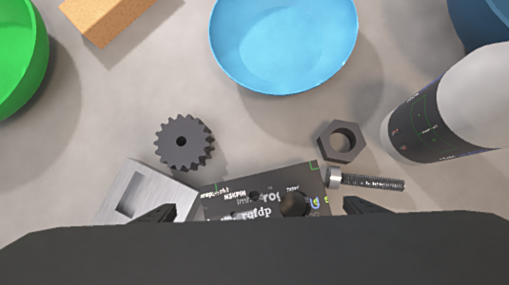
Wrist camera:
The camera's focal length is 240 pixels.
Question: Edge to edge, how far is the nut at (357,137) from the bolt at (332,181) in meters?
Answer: 0.004

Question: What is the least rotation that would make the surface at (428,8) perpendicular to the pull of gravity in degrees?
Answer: 0

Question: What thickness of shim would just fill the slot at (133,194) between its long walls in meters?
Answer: 0.017

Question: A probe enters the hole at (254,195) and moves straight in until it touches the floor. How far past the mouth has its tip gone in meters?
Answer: 0.007

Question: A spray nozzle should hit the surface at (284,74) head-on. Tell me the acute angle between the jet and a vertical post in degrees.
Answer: 0

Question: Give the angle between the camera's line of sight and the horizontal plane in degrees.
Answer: 76

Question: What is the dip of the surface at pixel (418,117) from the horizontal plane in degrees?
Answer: 90

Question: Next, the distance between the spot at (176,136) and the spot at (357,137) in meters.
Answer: 0.147

